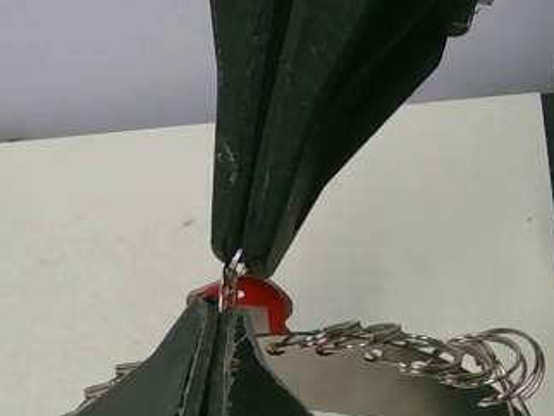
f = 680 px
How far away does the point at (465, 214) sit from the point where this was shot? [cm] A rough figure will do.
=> 56 centimetres.
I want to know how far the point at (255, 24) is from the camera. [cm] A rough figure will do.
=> 14 centimetres.
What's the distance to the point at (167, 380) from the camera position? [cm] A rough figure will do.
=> 10 centimetres.
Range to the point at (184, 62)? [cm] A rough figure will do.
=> 81 centimetres.
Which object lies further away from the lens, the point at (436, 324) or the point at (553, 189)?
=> The point at (553, 189).
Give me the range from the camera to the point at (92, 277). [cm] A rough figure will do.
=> 61 centimetres.
